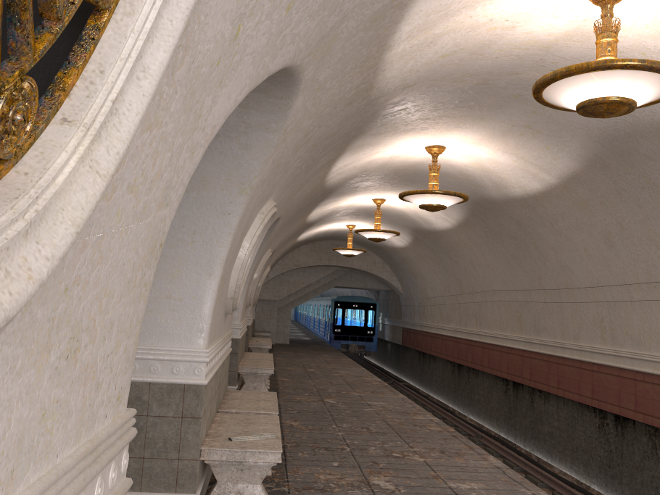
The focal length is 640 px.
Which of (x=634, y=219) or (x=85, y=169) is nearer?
(x=85, y=169)

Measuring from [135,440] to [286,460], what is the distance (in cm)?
233

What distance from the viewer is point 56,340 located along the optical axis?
1258 mm

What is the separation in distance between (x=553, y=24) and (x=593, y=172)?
339 cm

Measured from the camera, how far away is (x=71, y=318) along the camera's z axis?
1.33 metres

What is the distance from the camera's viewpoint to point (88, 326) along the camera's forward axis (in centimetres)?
147

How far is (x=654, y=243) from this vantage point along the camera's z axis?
318 inches

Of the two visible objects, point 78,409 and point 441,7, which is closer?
point 78,409

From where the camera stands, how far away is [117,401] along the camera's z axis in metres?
1.91

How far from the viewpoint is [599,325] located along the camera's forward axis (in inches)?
393

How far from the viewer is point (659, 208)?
7.61 metres

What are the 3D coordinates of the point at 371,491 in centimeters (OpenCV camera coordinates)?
(37, 216, 574)

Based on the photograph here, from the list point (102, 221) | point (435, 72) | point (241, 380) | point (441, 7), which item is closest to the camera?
point (102, 221)

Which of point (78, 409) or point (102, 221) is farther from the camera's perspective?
point (78, 409)

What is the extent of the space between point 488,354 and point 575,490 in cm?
499

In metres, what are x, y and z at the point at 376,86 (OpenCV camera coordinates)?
(0.40, -1.41, 5.61)

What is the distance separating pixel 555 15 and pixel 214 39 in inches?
163

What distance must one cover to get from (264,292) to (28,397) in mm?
23148

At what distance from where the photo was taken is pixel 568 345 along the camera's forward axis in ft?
36.0

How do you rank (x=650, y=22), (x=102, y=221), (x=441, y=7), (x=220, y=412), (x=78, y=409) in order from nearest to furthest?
(x=102, y=221) → (x=78, y=409) → (x=441, y=7) → (x=650, y=22) → (x=220, y=412)

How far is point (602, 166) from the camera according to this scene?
25.9 ft

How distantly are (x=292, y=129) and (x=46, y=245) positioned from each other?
12.4 ft

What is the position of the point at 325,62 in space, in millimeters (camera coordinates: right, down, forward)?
(-28, -1087, 3760)
